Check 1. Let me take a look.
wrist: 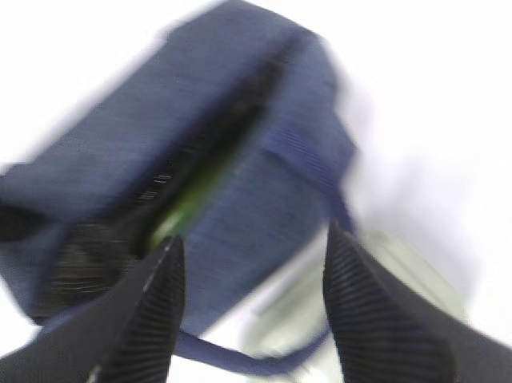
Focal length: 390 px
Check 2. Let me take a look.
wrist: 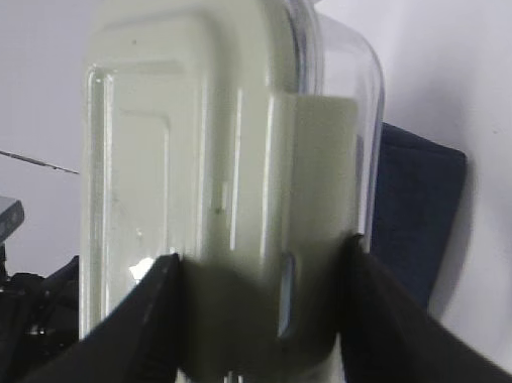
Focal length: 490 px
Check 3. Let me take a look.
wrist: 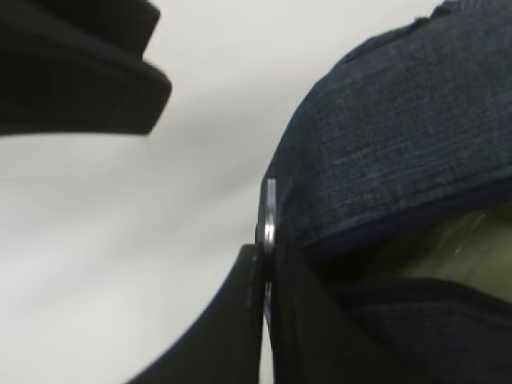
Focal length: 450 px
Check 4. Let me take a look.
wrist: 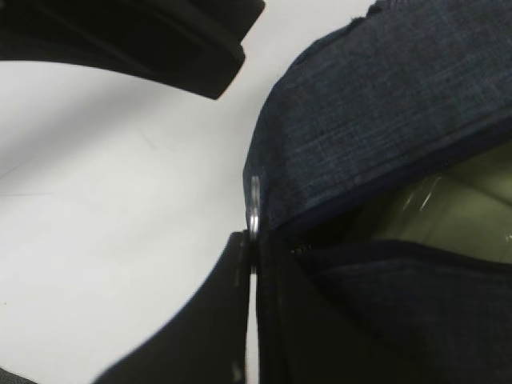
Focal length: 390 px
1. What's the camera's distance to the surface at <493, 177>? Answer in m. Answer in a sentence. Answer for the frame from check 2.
The camera is 0.33 meters from the surface at <493, 177>.
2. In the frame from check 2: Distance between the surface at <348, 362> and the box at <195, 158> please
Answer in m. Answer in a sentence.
My estimate is 0.05 meters.
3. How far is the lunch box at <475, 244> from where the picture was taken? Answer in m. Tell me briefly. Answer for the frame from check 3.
0.19 meters.
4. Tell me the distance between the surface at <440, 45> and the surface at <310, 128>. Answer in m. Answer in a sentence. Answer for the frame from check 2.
The distance is about 0.36 meters.
